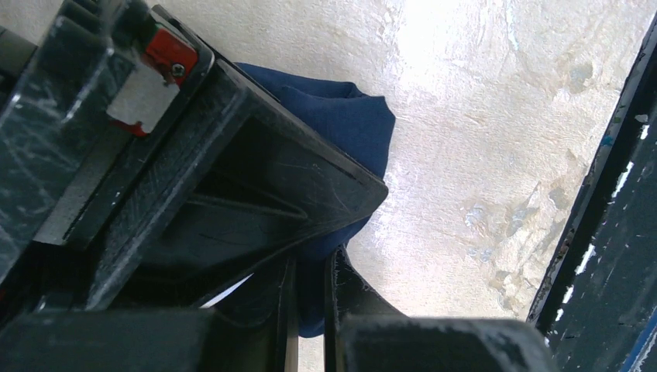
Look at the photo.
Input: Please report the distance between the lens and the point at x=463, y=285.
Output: Approx. 17.9 cm.
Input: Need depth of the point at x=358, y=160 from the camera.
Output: Approx. 11.7 cm.
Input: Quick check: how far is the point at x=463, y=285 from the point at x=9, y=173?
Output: Approx. 18.4 cm.
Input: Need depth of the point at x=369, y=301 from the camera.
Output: Approx. 7.9 cm.
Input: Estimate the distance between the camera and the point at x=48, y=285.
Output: Approx. 7.0 cm.
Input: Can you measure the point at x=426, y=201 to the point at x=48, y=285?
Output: Approx. 13.8 cm.
